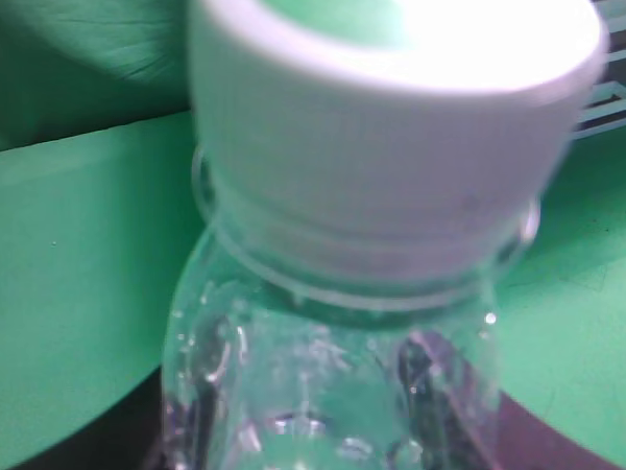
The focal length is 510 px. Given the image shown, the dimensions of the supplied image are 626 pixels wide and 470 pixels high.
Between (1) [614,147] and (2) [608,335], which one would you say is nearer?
(2) [608,335]

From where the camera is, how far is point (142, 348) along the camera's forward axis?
16.65 inches

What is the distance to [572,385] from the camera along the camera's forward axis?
381 millimetres

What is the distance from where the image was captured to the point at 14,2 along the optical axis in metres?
0.47

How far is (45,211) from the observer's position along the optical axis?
20.99 inches

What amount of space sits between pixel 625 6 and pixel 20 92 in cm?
58.5

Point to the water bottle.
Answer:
(330, 402)

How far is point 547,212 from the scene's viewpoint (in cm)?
49.4

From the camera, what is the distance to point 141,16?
0.53 metres

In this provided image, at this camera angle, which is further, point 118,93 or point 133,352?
point 118,93

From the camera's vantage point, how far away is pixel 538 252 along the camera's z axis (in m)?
0.46

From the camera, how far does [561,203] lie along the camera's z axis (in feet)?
1.64

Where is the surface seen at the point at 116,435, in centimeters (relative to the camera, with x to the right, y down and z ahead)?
(-2.7, 2.7, 7.2)

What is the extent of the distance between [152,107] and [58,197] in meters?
0.16

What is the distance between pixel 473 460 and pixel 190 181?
0.52 metres

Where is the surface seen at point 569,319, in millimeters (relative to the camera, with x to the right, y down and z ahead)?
(204, 67, 417)

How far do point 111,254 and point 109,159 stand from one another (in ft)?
0.48

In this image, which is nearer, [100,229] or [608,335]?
[608,335]
